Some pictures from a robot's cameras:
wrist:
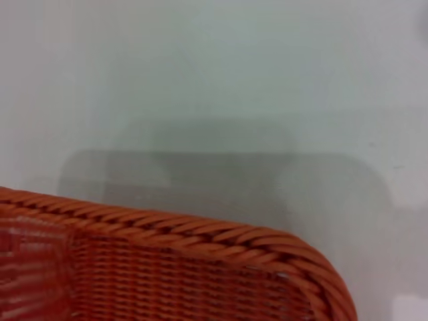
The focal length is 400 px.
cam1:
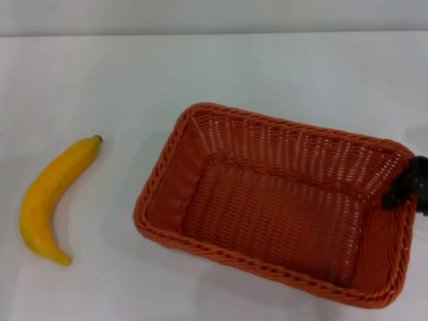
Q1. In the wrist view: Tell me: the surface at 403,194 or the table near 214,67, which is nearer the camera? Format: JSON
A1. {"answer": "surface at 403,194"}

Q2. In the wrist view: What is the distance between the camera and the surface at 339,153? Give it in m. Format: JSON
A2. {"answer_m": 0.259}

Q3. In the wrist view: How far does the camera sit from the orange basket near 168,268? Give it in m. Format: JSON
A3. {"answer_m": 0.287}

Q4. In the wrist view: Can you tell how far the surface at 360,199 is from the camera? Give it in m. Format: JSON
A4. {"answer_m": 0.251}

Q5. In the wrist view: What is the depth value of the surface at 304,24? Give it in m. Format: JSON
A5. {"answer_m": 0.274}

